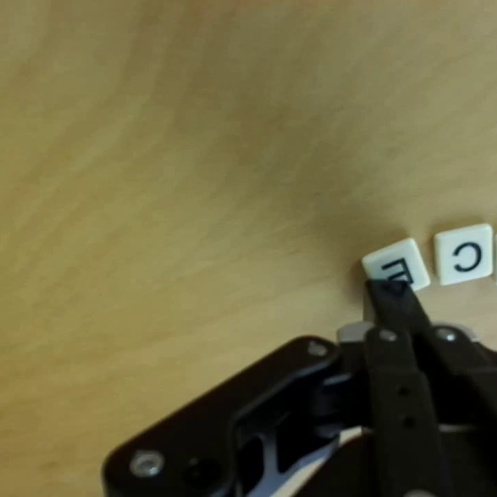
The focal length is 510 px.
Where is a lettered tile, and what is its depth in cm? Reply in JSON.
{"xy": [463, 246], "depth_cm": 16.5}
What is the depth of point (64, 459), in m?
0.196
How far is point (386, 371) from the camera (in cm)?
10.5
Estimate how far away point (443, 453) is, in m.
0.079
